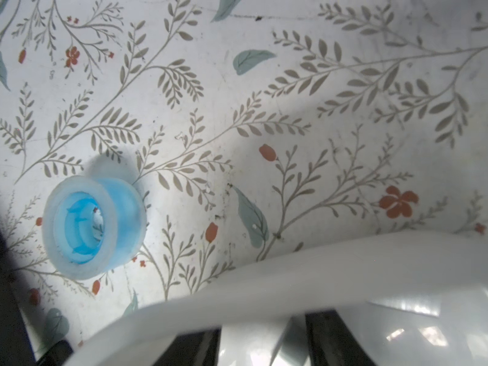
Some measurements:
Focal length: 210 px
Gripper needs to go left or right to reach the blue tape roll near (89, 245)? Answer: left
